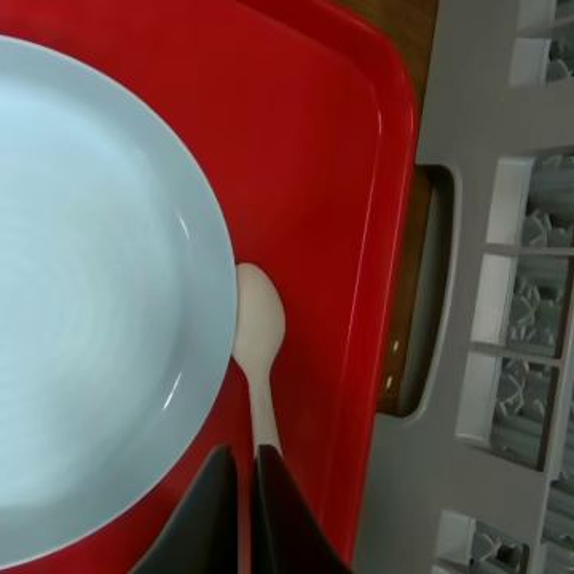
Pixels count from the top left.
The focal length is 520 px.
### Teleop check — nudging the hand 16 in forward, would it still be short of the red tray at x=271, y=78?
no

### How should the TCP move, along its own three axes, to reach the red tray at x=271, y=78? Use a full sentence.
Measured from the fingertips in the gripper's frame, the red tray at x=271, y=78 lies 1.1 cm right, 5.3 cm up and 20.0 cm forward.

